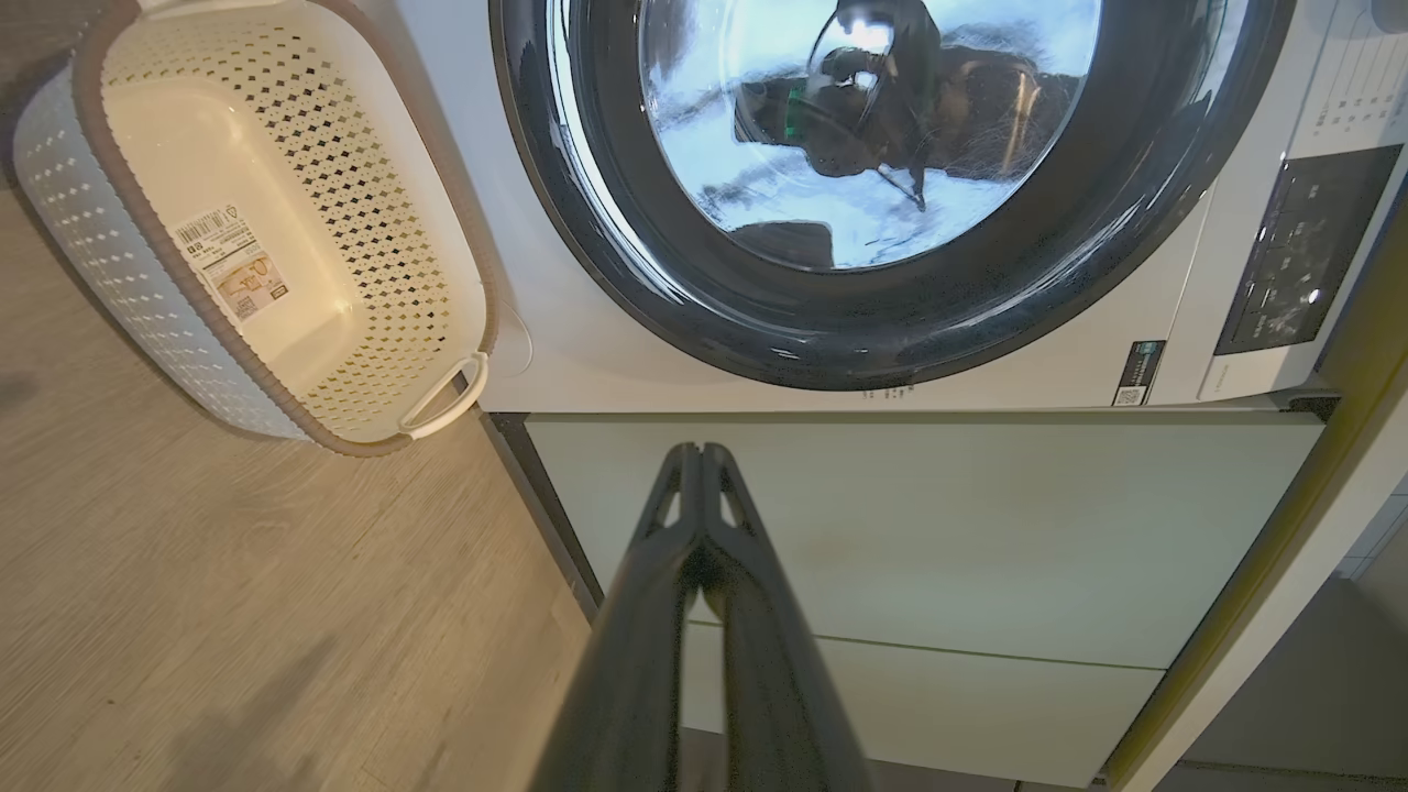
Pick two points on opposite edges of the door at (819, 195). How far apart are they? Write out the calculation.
Physical span ≈ 46.3 cm
Edges: (539, 195), (1202, 195)
Span in pixels = 1202 − 539 = 663 px
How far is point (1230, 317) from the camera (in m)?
0.390
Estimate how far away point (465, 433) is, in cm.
67.7
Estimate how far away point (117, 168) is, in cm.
24.6
